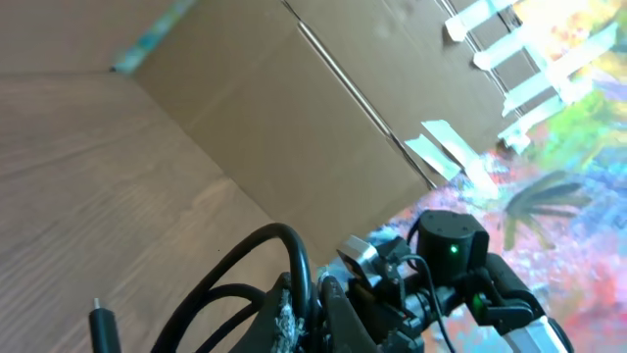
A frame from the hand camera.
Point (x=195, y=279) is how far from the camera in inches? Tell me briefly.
The camera is 23.0 inches from point (x=195, y=279).

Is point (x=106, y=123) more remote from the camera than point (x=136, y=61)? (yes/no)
no

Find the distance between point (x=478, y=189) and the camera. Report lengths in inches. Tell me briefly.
Somewhere near 37.6 inches.

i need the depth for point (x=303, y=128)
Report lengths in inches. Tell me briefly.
Estimated at 35.4 inches.

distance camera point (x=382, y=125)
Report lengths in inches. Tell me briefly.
It's roughly 35.0 inches from the lens.

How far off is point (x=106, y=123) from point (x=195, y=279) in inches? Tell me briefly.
Straight line: 15.0 inches.

